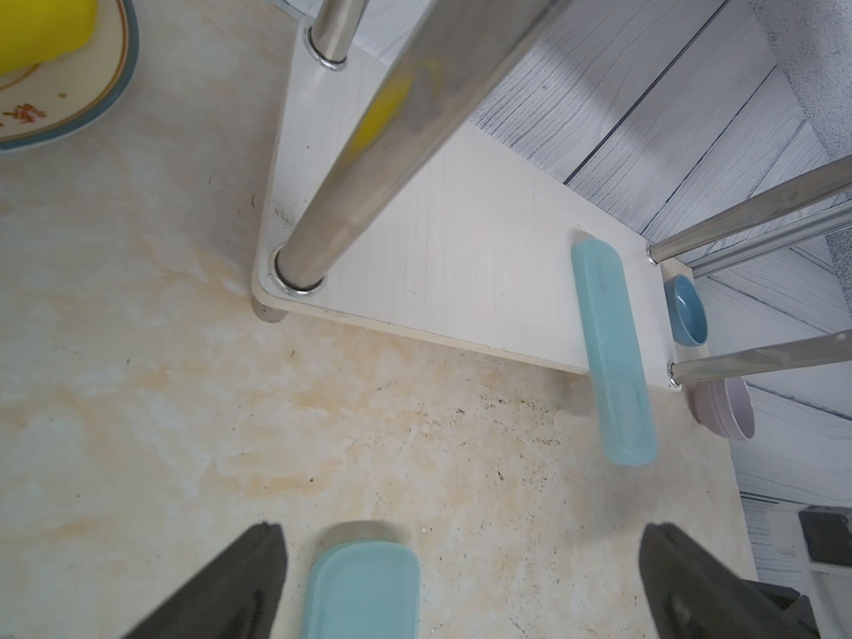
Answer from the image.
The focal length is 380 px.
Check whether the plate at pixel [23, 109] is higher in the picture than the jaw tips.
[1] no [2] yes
2
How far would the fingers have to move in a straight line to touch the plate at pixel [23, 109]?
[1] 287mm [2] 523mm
1
